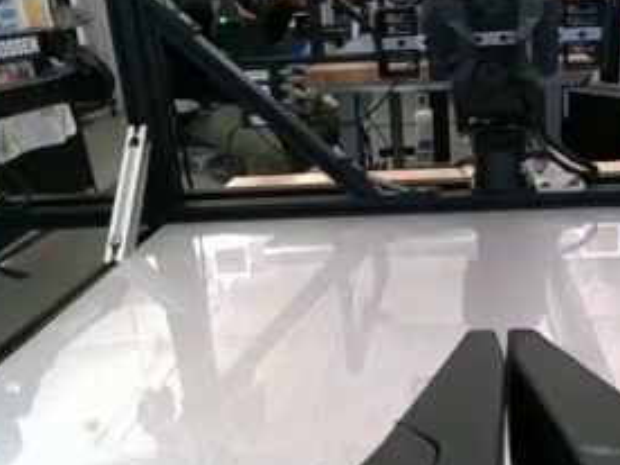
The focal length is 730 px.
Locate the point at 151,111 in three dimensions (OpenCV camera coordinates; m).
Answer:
(-0.154, -0.121, 0.773)

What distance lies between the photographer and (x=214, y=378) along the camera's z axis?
48.1cm

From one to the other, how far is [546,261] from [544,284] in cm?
4.8

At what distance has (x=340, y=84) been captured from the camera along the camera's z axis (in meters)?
2.049

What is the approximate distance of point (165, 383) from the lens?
1.585 ft

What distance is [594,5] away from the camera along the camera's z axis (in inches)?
22.26

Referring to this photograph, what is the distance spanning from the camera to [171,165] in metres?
0.795

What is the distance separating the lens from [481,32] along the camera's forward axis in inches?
21.36

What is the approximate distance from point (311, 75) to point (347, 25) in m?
0.540

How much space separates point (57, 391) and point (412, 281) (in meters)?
0.265

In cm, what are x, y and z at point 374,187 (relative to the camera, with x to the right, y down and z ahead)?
(6.8, -4.6, 76.0)

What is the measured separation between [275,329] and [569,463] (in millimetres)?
474

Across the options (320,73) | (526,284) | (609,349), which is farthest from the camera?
(320,73)

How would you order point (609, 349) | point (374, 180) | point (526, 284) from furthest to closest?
point (374, 180), point (526, 284), point (609, 349)

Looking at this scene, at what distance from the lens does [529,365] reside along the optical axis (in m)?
0.088

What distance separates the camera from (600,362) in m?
0.432

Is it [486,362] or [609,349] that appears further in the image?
[609,349]

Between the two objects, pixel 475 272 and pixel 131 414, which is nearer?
pixel 131 414

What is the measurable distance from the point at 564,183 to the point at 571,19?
0.216 metres

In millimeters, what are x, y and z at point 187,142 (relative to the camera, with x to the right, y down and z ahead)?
(-128, -97, 833)

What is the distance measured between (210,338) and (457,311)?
0.178m

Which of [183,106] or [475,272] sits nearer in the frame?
[475,272]

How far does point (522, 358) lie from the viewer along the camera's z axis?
9.1cm
